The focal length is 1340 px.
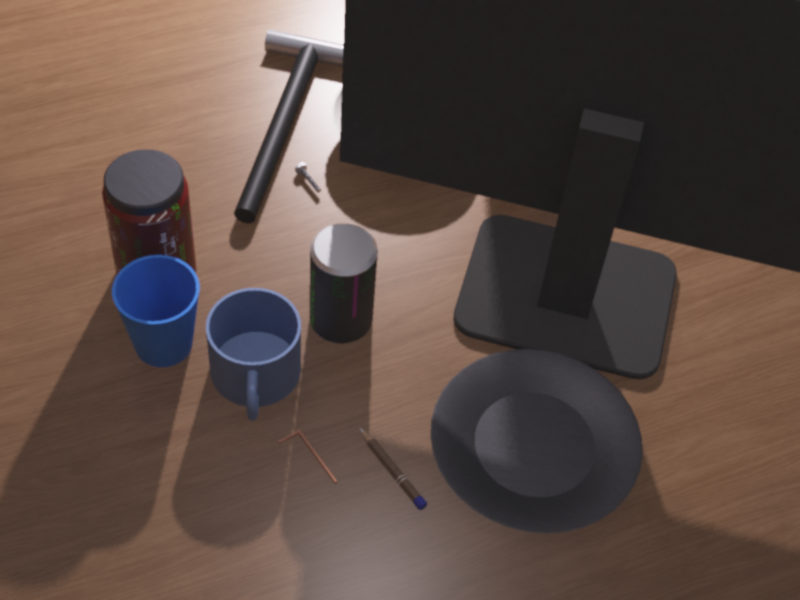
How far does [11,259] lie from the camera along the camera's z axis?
4.670ft

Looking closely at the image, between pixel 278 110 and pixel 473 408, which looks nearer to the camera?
pixel 473 408

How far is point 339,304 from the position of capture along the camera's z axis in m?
1.324

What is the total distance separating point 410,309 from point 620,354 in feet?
0.733

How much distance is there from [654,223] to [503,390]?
0.735 ft

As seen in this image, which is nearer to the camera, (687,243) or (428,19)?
(428,19)

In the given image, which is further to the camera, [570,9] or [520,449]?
[520,449]

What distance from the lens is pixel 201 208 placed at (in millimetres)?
1481

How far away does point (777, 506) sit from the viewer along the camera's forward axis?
51.17 inches

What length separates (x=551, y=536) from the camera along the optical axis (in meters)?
1.266

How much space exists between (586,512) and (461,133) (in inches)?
14.91

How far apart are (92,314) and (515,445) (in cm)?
45.5

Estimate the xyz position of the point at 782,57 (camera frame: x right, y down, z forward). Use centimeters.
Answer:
(31.7, -20.1, 111.3)

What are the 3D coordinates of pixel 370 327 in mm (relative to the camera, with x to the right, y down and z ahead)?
(-31, 29, 1391)

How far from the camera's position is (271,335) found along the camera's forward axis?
138.0 centimetres

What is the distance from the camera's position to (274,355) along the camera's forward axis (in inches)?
53.75

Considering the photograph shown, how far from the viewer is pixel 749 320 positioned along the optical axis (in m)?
1.433

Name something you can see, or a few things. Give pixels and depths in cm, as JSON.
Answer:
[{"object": "hex key", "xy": [312, 450], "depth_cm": 130.2}, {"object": "mug", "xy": [254, 339], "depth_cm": 137.6}]
